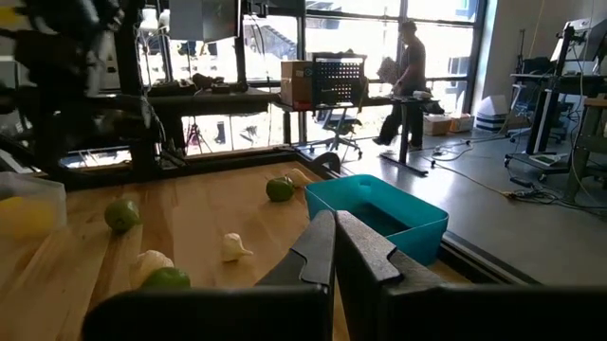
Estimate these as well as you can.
How far is point <552, 233> from point <246, 161>? In mm, please. Answer in JSON.
Answer: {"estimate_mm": 2283}
Can you tell how far point <12, 183> is from the camera? In mm, please. Answer in JSON.
Answer: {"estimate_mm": 523}
Does point <552, 233> or point <246, 161> sit farther from the camera? Answer in JSON.
Answer: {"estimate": "point <552, 233>"}
How far does the camera sit from point <479, 238>? In mm, please. Answer in JSON.
Answer: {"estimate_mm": 2035}
Who is nearer to the camera, point <61, 21> or point <396, 184>? Answer in JSON.
Answer: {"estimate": "point <61, 21>"}
